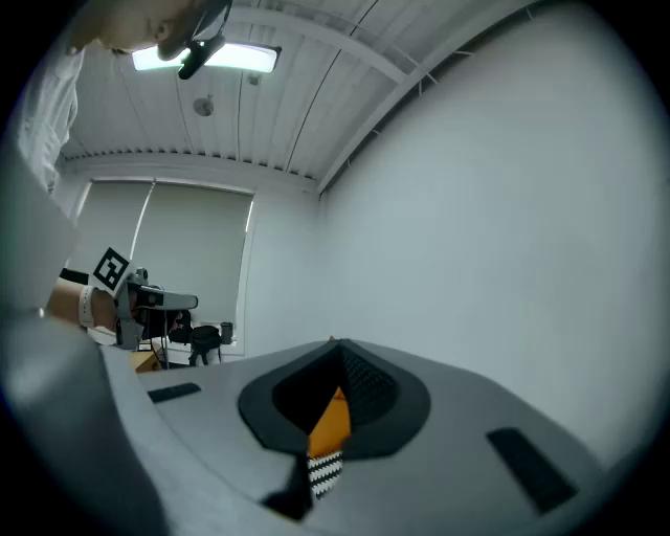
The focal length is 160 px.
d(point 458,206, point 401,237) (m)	0.39
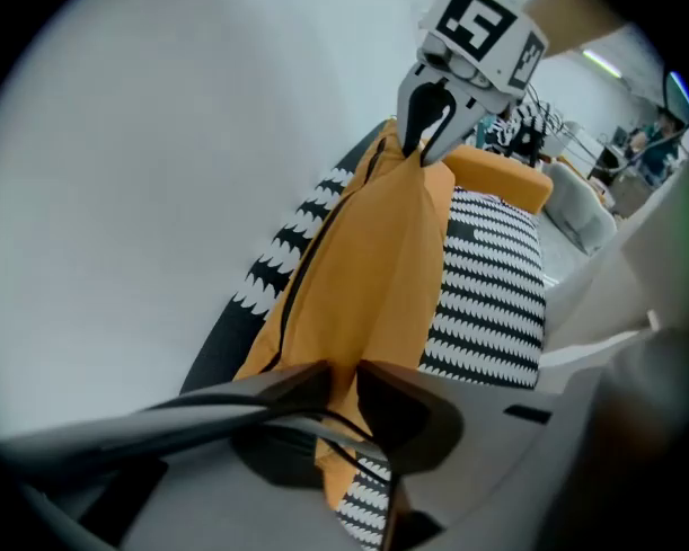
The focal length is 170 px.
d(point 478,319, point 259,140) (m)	0.59
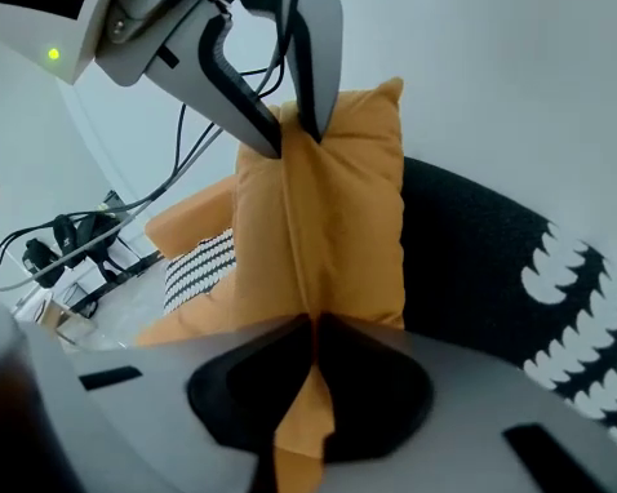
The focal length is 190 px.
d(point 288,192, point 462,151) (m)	0.21
